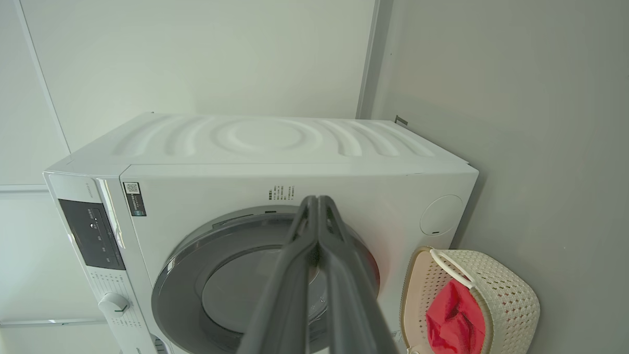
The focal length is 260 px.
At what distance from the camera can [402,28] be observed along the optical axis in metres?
0.649

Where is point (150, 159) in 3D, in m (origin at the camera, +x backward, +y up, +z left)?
(-0.375, 0.026, 0.246)

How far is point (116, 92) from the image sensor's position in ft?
2.322

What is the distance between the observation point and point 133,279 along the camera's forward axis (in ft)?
1.311

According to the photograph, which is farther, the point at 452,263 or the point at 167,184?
the point at 452,263

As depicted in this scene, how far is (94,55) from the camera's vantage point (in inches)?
26.02

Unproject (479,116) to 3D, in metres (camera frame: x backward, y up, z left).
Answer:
(-0.450, 0.105, -0.288)

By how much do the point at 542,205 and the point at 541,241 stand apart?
0.052 meters

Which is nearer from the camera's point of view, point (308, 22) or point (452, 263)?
point (452, 263)

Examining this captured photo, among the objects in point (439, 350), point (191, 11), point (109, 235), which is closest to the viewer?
point (109, 235)

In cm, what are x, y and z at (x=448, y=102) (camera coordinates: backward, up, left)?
(-51.5, 14.7, -26.7)

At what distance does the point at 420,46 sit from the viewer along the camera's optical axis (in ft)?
1.932

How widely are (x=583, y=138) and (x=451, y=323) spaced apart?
0.321m

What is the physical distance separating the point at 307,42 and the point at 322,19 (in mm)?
78

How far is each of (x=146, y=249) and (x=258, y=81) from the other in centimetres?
57.1

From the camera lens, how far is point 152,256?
0.385 metres

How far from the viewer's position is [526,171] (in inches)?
14.87

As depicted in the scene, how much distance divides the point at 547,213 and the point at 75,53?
1.084 m

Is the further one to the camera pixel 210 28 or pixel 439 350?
pixel 210 28

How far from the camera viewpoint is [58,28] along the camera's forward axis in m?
0.622

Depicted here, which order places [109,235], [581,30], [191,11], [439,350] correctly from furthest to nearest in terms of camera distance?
[191,11]
[439,350]
[109,235]
[581,30]

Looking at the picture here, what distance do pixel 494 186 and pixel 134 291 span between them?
625 mm

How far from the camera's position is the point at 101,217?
0.350 m
